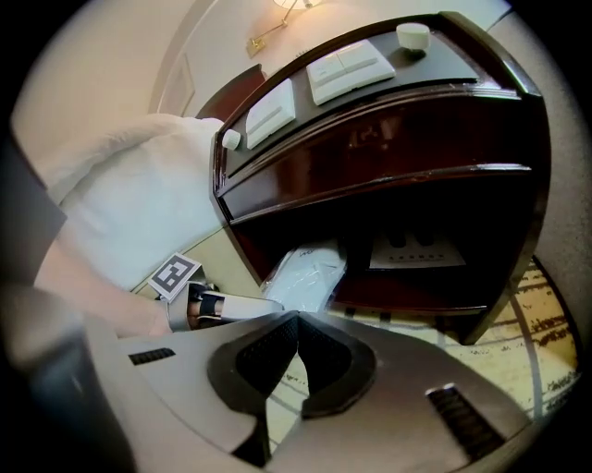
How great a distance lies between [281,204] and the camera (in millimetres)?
190

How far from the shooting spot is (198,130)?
0.876ft

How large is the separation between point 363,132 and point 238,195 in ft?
0.69

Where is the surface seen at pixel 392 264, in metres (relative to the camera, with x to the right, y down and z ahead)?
(0.197, 0.051, 0.253)

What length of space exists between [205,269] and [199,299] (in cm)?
16.2

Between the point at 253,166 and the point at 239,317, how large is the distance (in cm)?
19.8

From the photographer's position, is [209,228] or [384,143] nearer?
[384,143]

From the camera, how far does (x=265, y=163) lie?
0.549 feet

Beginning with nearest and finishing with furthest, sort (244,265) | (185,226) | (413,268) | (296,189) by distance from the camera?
1. (296,189)
2. (413,268)
3. (185,226)
4. (244,265)

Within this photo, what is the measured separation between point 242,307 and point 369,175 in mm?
199

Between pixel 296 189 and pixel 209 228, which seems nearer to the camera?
pixel 296 189

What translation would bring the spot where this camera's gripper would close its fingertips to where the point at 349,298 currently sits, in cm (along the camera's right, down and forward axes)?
(10.1, 5.3, 12.5)

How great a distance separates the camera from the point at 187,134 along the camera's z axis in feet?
0.80

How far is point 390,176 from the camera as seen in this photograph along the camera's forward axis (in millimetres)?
107

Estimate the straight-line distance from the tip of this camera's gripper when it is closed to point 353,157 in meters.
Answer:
0.14

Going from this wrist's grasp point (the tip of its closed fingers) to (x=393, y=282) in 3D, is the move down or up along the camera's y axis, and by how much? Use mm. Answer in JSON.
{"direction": "down", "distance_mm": 24}

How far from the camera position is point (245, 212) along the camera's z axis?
0.24m

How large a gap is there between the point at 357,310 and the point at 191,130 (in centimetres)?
62.6

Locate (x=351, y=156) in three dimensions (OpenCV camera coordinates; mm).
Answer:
(52, -80, 118)

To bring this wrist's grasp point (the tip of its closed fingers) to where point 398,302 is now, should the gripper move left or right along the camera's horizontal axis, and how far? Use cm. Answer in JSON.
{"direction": "right", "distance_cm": 16.9}

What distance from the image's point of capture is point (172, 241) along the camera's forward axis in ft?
0.76

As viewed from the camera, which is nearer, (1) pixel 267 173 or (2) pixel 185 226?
(1) pixel 267 173

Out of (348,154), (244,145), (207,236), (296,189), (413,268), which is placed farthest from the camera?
(207,236)

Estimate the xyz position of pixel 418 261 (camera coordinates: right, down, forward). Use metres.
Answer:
(0.243, 0.044, 0.226)

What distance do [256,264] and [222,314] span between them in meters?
0.19

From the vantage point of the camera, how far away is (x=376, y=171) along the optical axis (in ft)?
0.37

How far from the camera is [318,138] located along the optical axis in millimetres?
123
